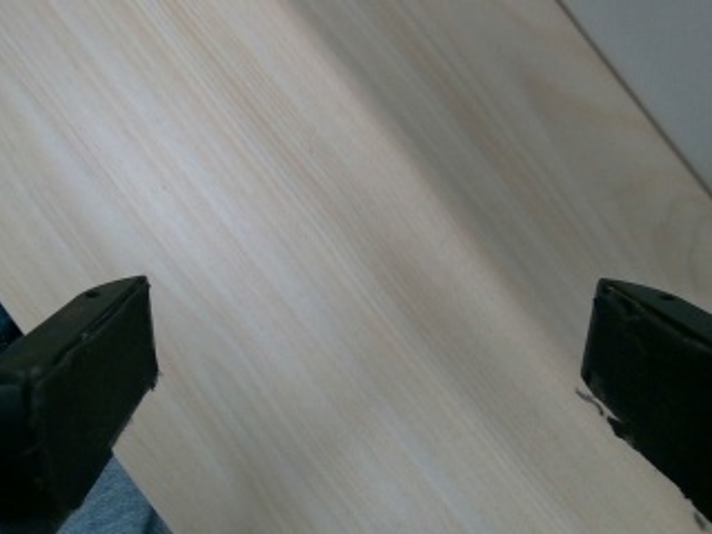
Camera-to-surface at x=147, y=486 range, in centimetres? No need to be exact. Just the number.
=> 21
More than 14cm between the camera and the surface at x=664, y=256?
=> yep
distance from camera to the surface at x=621, y=272, in centimetres? No need to be exact. Just the number.
=> 20
How much distance separates the camera from the surface at x=374, y=43, in centimetres? No need to be exact. Just the number.
=> 20
So is the surface at x=234, y=372 further from the camera than 42cm, would you say?
=> nope
does the camera sit more than 9.4cm from the surface at x=330, y=421
=> yep
I'd like the distance from the camera to the surface at x=183, y=419. (Unit: centimetres) No need to be exact. Just the number.
=> 21
